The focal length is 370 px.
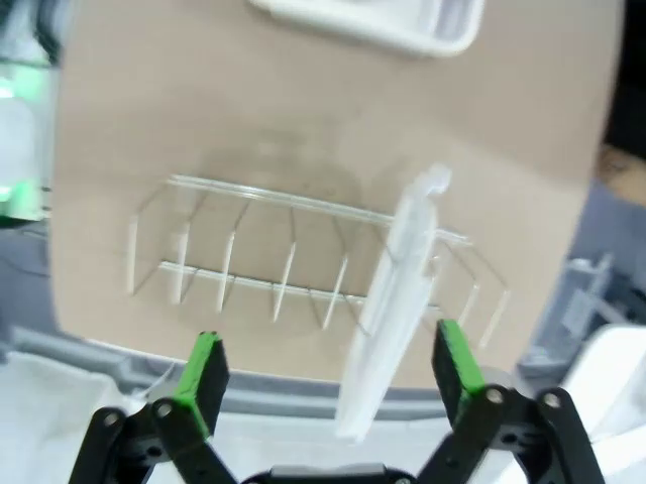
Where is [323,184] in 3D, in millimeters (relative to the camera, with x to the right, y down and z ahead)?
(0, -61, 333)

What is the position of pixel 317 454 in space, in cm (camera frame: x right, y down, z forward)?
(-2.4, 84.4, 136.3)

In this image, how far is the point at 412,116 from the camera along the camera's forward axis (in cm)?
31.7

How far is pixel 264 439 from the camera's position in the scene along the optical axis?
1.388 meters

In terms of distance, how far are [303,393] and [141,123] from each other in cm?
147.6

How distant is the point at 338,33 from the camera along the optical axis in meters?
0.282

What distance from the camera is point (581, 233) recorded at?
1.437m

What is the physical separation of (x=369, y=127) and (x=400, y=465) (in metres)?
1.512

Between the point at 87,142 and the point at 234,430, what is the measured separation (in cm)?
140.2

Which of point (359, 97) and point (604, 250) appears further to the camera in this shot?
point (604, 250)

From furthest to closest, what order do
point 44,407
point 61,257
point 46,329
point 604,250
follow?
point 604,250, point 46,329, point 44,407, point 61,257

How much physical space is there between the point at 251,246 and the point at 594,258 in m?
1.836

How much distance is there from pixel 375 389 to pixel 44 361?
171.0 centimetres

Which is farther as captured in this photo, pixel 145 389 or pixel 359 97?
pixel 145 389

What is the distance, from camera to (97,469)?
0.066 metres

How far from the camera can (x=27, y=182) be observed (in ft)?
1.333

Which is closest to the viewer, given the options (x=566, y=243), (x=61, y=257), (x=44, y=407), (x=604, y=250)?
(x=61, y=257)

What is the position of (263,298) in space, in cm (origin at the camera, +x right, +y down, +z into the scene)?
(-6.0, 4.9, 37.0)

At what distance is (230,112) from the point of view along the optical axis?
0.981ft

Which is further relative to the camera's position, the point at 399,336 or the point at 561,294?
the point at 561,294

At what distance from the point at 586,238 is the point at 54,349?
2.526m

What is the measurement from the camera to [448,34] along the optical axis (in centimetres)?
26.5

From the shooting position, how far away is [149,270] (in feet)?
1.127
